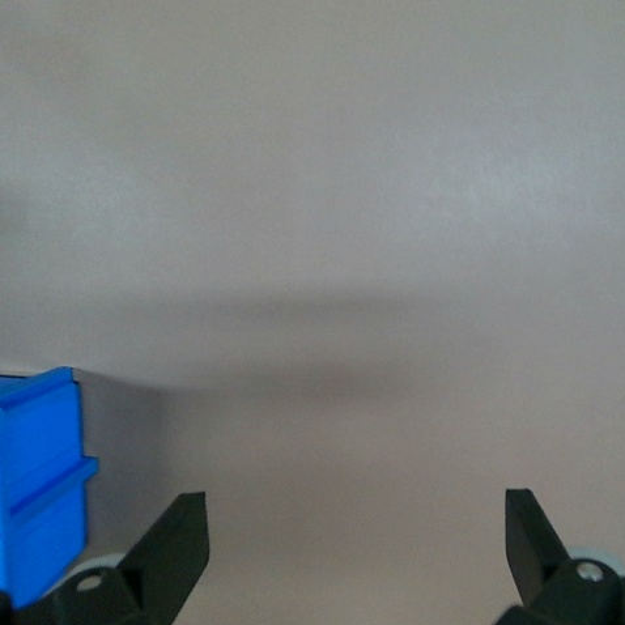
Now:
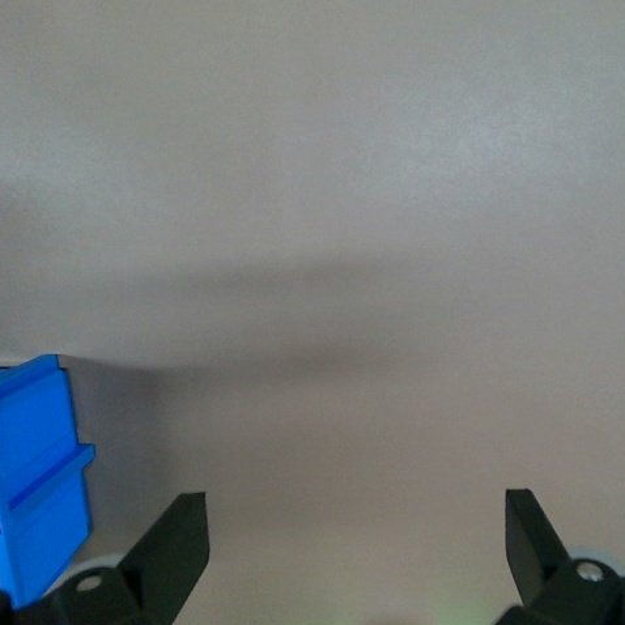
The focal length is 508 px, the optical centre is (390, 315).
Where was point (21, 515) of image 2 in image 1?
[20, 523]
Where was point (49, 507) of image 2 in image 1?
[48, 517]
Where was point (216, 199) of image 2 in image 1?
[235, 230]
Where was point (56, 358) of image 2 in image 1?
[71, 372]
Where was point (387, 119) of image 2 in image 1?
[402, 165]
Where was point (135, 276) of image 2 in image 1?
[152, 298]
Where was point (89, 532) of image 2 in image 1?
[84, 546]
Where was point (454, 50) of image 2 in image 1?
[468, 104]
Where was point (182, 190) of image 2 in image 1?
[204, 219]
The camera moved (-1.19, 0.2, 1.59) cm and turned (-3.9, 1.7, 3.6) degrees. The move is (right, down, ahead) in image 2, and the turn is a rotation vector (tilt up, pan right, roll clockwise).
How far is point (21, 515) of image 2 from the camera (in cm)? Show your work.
Same point in image 1: (20, 523)
Lens distortion: small
With the camera's turn undone = (20, 523) rotated by (3.9, -1.7, -3.6) degrees = (20, 511)
Shift in y = 511 - 515 = -4 px, too small to triangulate
Estimated depth ≈ 49.5 cm
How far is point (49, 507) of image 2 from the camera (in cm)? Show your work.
Same point in image 1: (48, 517)
Lens distortion: small
With the camera's turn undone = (48, 517) rotated by (3.9, -1.7, -3.6) degrees = (47, 503)
Shift in y = 503 - 507 = -4 px, too small to triangulate
Estimated depth ≈ 54.4 cm
